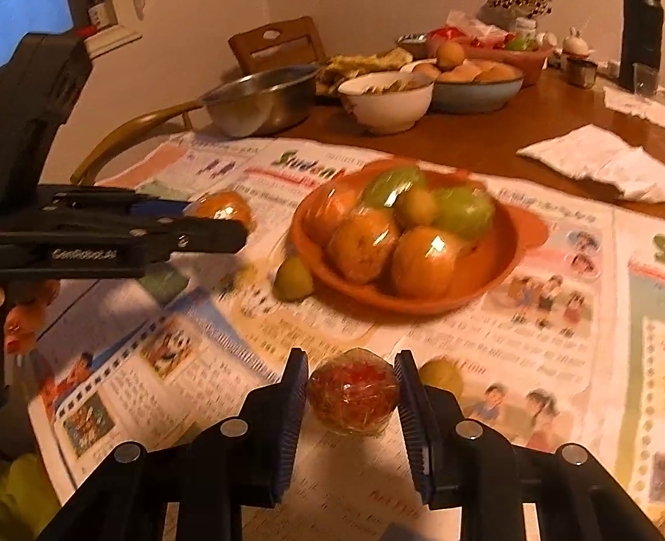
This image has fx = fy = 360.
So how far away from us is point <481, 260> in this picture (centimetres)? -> Point <481, 260> sits about 21.2 centimetres away.
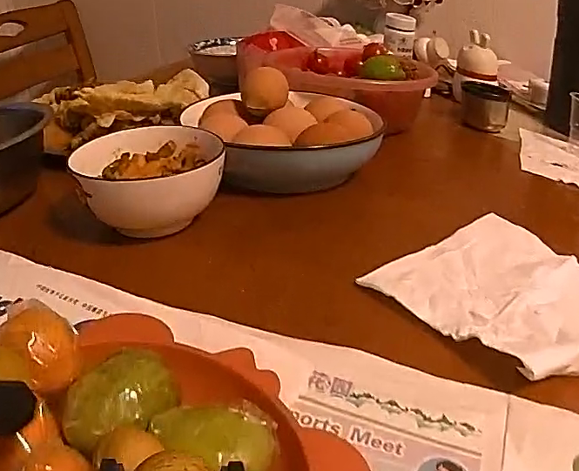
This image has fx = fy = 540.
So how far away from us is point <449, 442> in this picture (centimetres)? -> Point <449, 442> sits about 22.8 centimetres away.
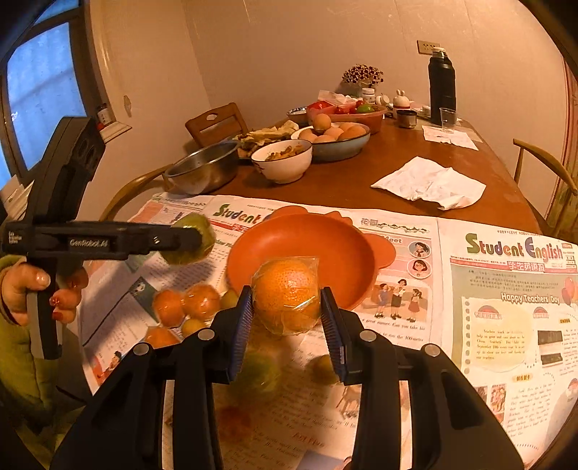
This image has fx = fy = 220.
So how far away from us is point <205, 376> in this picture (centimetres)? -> Point <205, 376> sits about 5.4 centimetres away.
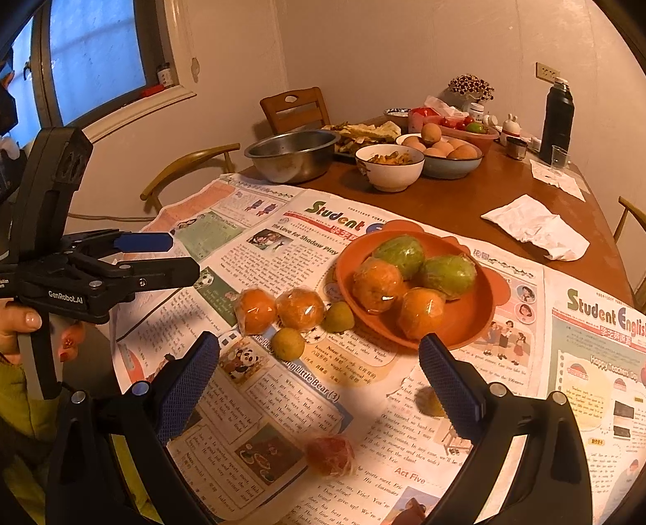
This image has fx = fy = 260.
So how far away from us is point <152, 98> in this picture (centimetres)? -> Point <152, 98> sits about 68.8 centimetres away.
